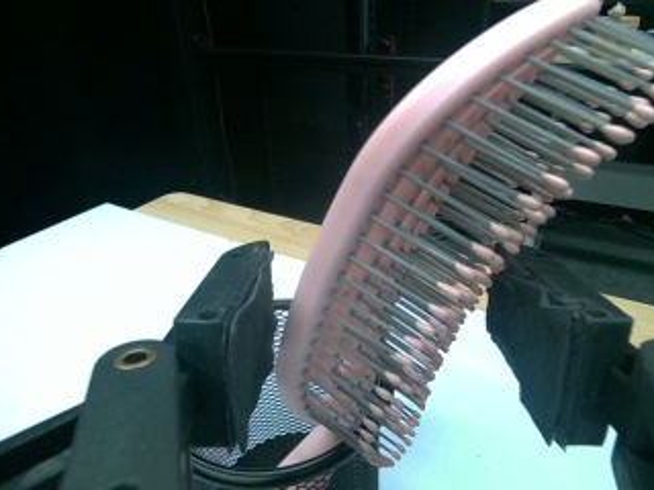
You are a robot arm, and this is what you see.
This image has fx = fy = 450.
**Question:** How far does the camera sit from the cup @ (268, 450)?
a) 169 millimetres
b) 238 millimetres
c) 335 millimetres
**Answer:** b

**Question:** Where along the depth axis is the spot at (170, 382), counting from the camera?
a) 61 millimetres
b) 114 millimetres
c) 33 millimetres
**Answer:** a

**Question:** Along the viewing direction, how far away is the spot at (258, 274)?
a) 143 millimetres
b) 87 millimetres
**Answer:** b

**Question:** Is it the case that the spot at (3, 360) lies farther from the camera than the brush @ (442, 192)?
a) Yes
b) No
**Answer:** a

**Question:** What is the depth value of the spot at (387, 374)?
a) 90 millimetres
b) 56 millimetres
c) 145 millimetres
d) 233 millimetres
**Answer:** a

